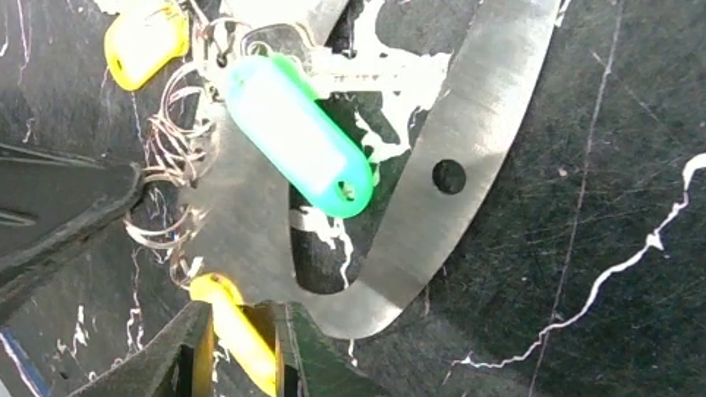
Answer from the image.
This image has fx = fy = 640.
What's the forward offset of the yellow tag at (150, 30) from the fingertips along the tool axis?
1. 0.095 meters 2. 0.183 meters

1

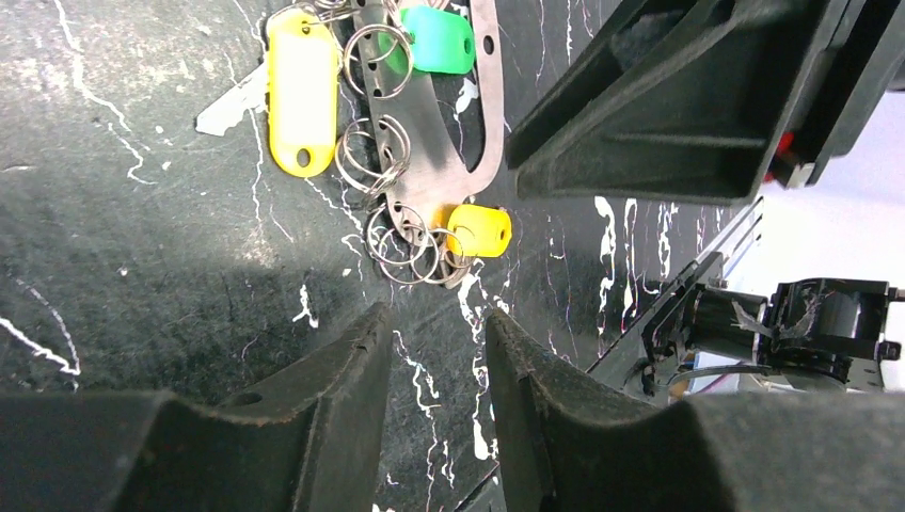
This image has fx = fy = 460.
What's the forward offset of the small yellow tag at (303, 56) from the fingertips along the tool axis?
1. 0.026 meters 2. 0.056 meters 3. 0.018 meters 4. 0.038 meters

2

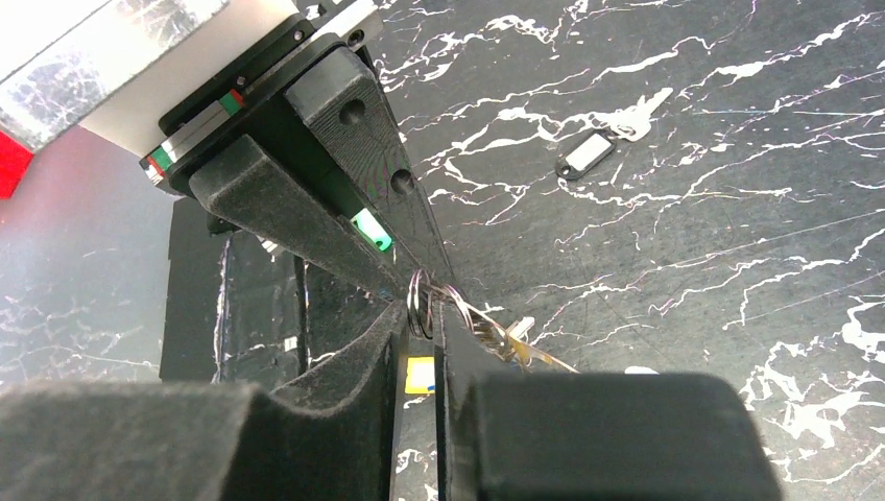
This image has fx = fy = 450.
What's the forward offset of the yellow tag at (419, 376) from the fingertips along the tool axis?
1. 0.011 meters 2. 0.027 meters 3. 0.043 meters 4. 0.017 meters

3

